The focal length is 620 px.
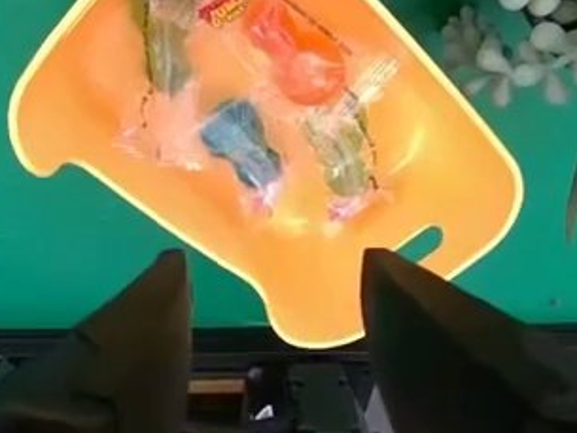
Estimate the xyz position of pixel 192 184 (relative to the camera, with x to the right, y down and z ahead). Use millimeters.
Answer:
(-37, -12, 230)

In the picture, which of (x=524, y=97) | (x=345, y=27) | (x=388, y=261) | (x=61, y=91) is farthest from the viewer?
(x=524, y=97)

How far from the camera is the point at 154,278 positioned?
8.9cm

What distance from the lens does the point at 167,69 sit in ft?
0.666

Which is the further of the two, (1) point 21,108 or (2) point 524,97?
(2) point 524,97

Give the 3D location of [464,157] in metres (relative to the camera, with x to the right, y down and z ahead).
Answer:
(0.059, -0.020, 0.216)

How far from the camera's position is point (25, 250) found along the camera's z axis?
10.27 inches

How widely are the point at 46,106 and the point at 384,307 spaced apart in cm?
12.7

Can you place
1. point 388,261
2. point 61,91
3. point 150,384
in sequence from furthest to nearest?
point 61,91 → point 388,261 → point 150,384

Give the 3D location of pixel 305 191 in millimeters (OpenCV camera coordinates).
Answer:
(6, -10, 243)

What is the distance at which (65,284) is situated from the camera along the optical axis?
0.905 ft

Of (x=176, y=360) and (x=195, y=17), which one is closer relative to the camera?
(x=176, y=360)

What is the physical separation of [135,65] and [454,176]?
0.390ft

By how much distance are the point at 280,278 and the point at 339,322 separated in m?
0.028

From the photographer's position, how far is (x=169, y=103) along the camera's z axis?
0.212 meters

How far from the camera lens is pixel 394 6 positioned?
0.225m

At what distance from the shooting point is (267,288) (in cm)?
24.2

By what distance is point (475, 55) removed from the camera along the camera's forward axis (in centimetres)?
20.7

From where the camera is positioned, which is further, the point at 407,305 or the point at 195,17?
the point at 195,17

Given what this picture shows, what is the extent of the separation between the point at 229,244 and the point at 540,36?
0.127 metres

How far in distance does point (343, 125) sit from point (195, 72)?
58 mm

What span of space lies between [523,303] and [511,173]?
0.149m

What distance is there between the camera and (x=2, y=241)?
10.09 inches
